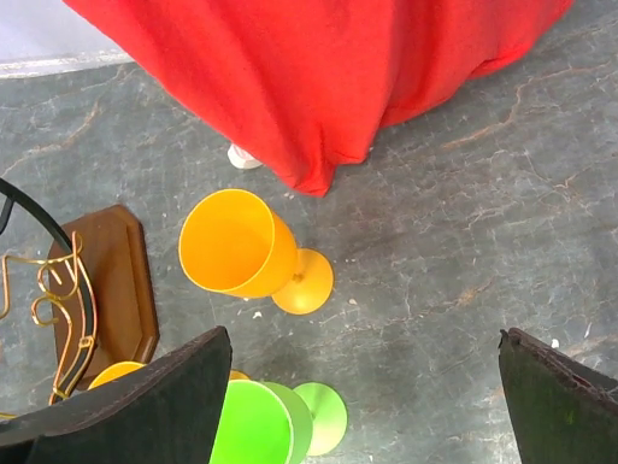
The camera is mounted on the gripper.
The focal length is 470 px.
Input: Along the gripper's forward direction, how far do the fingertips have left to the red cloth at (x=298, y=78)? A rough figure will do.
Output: 31cm.
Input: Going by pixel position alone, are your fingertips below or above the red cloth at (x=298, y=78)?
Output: Below.
